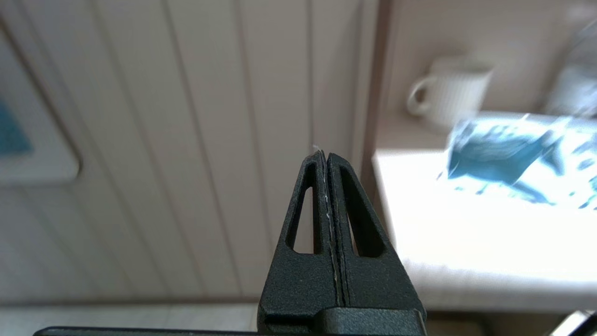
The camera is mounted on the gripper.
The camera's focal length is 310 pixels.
* **width (the ribbed white mug near (454,83)):** 11 centimetres.
* **the ribbed white mug near (454,83) distance to camera:** 47 centimetres.
